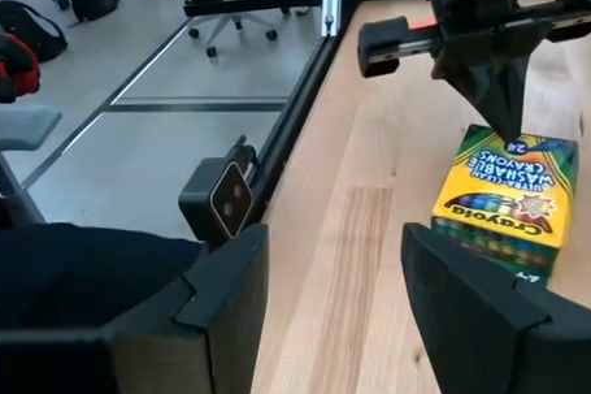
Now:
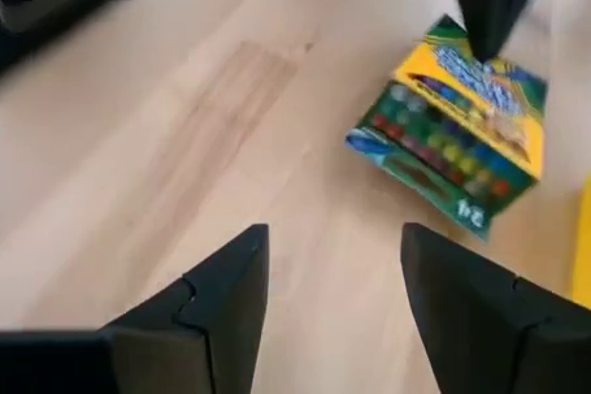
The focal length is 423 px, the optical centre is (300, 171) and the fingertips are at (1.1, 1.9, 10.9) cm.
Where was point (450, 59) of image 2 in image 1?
[482, 163]
